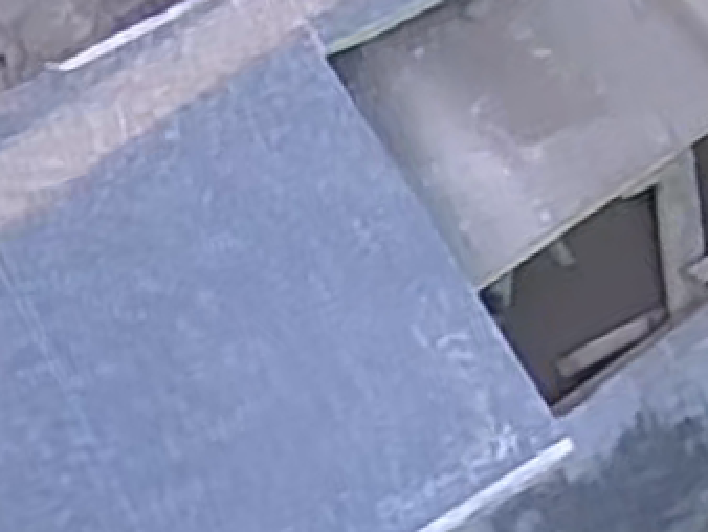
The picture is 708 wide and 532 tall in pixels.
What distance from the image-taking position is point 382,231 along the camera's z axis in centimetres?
66.8

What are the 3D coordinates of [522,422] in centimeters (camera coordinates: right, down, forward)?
(6.8, 6.3, 64.3)

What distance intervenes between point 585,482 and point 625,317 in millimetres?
175

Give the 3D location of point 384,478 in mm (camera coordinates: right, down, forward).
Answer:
(12, 84, 636)

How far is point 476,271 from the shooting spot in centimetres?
71.0

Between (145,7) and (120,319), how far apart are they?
157 millimetres

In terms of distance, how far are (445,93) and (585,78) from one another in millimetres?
66

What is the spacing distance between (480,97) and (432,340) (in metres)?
0.134

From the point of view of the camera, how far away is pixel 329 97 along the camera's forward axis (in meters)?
0.681

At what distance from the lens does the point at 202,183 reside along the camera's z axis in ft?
2.185

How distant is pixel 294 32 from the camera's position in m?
0.687

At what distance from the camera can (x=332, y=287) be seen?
0.660 metres

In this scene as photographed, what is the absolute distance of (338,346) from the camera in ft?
2.141

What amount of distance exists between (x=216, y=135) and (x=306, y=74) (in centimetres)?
4.8

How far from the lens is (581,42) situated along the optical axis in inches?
28.96

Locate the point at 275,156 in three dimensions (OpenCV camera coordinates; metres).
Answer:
(-0.034, -0.047, 0.673)

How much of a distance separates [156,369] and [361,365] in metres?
0.084

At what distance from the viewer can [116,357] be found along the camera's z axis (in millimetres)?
642
